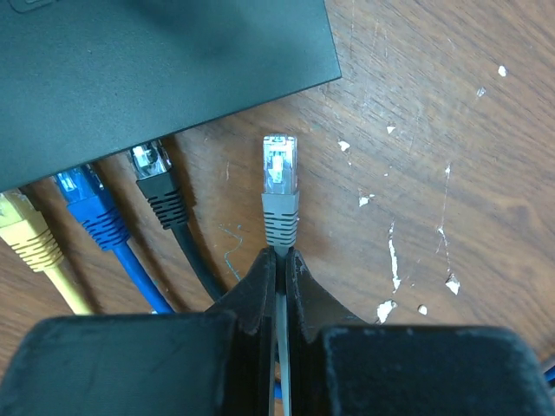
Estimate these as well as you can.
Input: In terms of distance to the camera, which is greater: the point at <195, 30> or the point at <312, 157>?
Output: point at <312, 157>
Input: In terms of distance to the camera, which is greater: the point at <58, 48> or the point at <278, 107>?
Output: point at <278, 107>
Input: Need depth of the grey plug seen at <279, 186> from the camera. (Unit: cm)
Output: 12.6
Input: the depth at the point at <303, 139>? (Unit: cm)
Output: 13.7
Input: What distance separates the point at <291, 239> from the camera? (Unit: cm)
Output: 13.5
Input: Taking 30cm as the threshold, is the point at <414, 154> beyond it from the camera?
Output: Nope
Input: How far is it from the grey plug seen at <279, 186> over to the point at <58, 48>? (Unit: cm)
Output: 8.0
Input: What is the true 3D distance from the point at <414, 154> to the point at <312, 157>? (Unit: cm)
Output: 4.3
